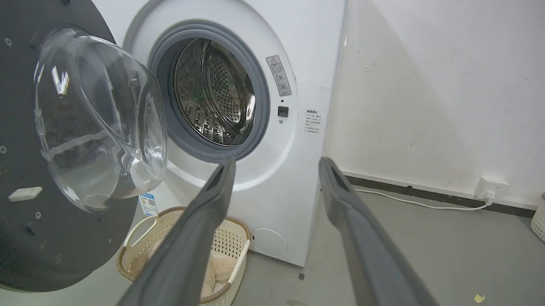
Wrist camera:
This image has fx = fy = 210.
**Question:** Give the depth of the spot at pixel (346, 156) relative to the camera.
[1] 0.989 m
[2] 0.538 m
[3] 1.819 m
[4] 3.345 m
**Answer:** [1] 0.989 m

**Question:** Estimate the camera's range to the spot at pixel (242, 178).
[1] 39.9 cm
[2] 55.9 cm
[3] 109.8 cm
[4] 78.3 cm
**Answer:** [2] 55.9 cm

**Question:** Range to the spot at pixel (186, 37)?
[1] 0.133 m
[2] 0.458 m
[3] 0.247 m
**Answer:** [2] 0.458 m

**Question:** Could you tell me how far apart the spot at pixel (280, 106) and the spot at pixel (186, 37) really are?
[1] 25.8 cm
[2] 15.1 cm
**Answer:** [1] 25.8 cm

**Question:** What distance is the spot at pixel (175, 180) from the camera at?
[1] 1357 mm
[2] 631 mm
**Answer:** [2] 631 mm

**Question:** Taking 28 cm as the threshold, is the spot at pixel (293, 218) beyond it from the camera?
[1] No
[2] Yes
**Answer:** [2] Yes

